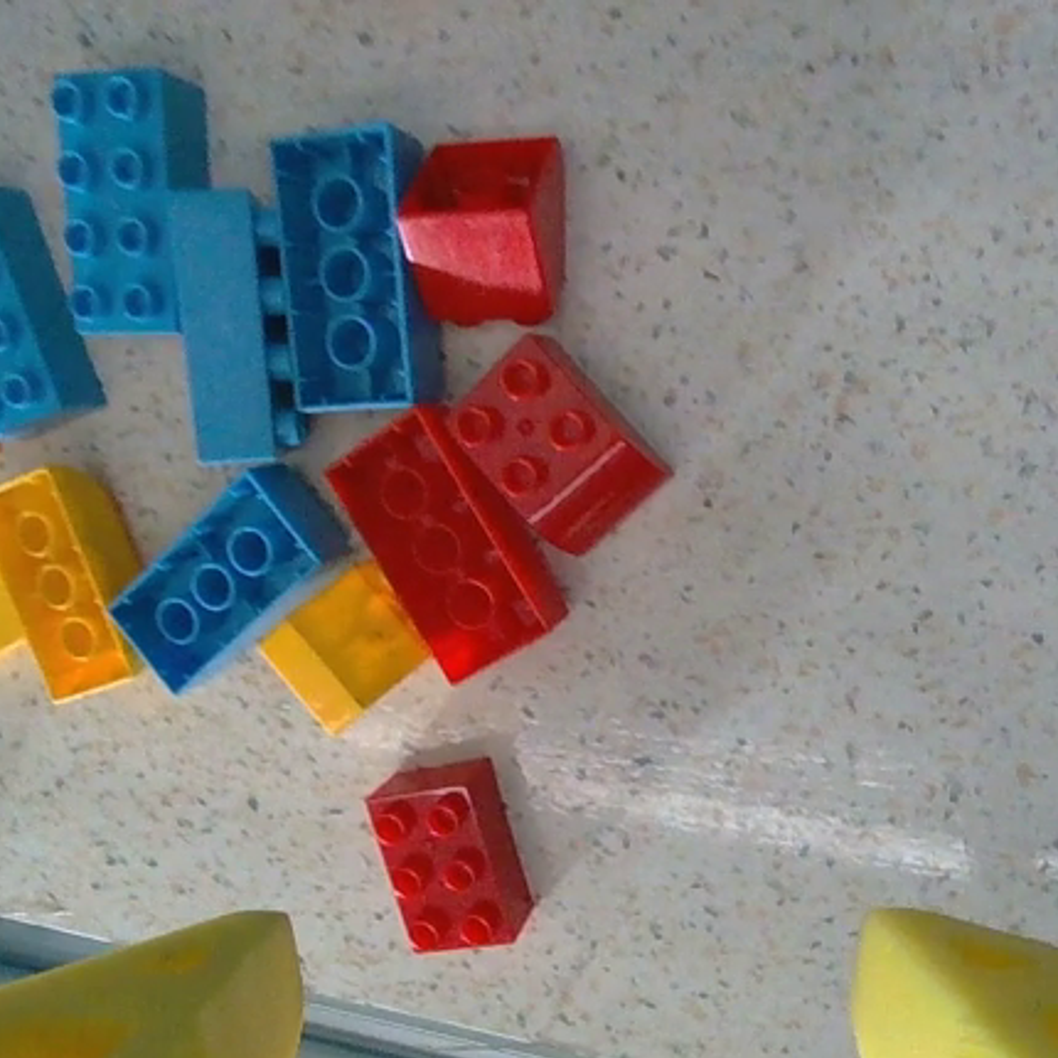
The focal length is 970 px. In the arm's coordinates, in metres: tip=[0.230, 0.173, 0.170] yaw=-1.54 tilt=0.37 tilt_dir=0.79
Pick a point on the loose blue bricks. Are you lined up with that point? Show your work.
Loose blue bricks: pixel (340, 259)
Where the gripper would land: (733, 615)
Gap right in the image ≈ -0.092 m
Gap up in the image ≈ 0.089 m
Image right, in the arm's axes = (cos(yaw), sin(yaw)) = (cos(-1.54), sin(-1.54)) = (0.031, -1.000)
Image up, in the arm's axes = (-sin(yaw), cos(yaw)) = (1.000, 0.031)
Move = gap right × image right + gap up × image up = -0.092 × (0.031, -1.000) + 0.089 × (1.000, 0.031) = (0.086, 0.095) m
New position = tip + move = (0.230, 0.173) + (0.086, 0.095) = (0.316, 0.268) m
Length of the move = √(0.086² + 0.095²) = 0.128 m
Lined up (within 0.02 m)? 0.128 ≥ 0.02, so no
